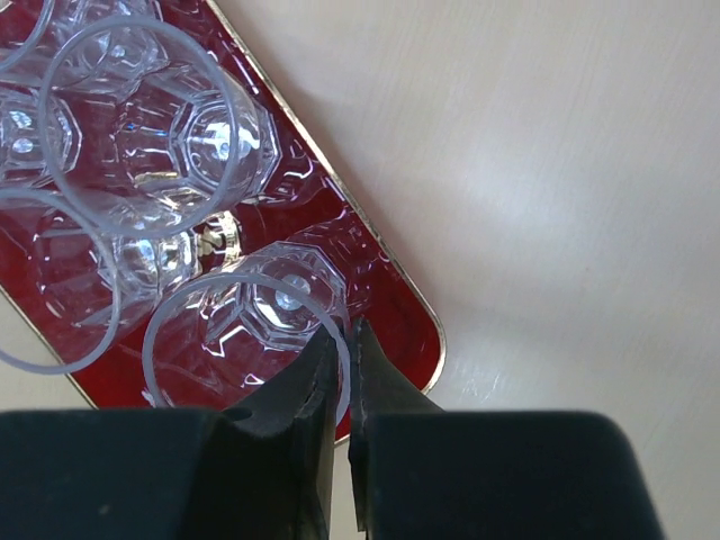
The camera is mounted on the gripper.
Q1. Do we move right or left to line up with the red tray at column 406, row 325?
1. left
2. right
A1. 2.

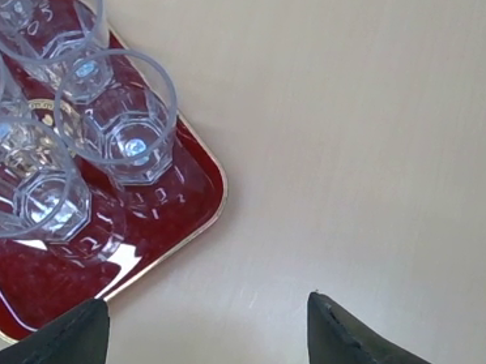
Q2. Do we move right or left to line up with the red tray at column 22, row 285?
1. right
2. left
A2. 2.

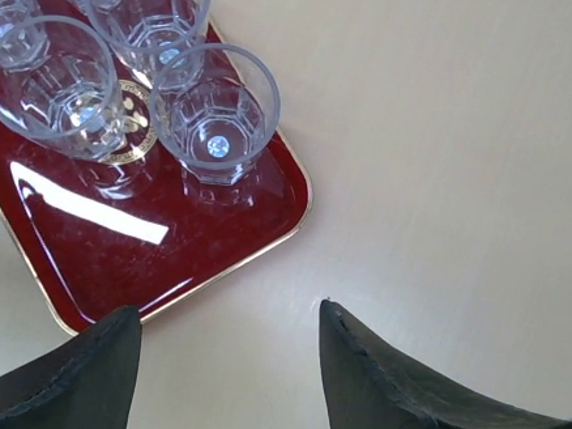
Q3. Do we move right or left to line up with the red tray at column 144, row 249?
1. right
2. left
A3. 2.

